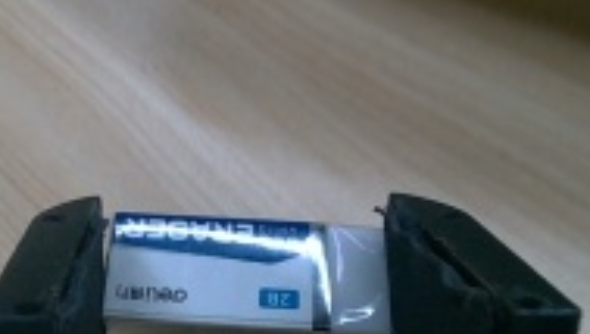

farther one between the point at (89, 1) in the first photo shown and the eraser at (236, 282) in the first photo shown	The point at (89, 1) in the first photo shown
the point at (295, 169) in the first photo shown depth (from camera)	14.9 cm
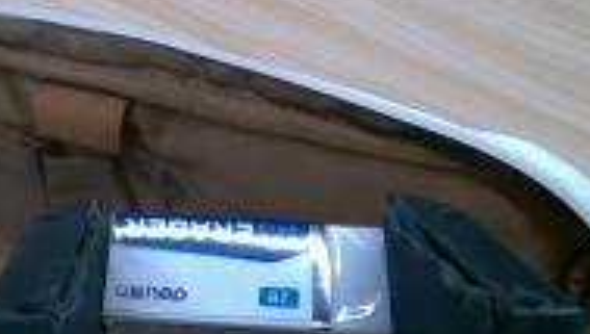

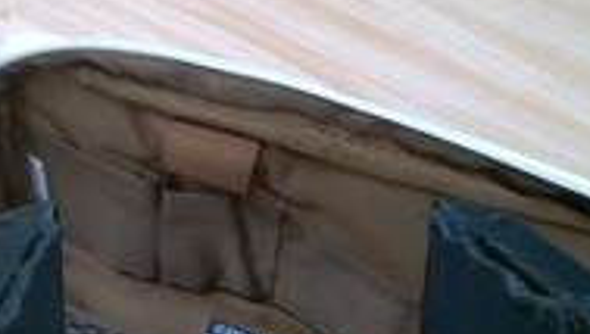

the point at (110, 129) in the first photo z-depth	14.9 cm
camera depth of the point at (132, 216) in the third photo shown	20.6 cm
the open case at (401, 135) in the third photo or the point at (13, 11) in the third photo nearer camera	The open case at (401, 135) in the third photo
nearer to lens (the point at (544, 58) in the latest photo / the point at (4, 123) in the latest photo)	The point at (4, 123) in the latest photo
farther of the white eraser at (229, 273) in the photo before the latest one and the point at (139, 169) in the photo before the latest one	The point at (139, 169) in the photo before the latest one
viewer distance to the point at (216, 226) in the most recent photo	20.3 cm
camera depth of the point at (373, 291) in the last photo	19.2 cm
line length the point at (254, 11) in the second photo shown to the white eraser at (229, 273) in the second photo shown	25.1 cm
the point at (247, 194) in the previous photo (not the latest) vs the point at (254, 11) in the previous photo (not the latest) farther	The point at (254, 11) in the previous photo (not the latest)
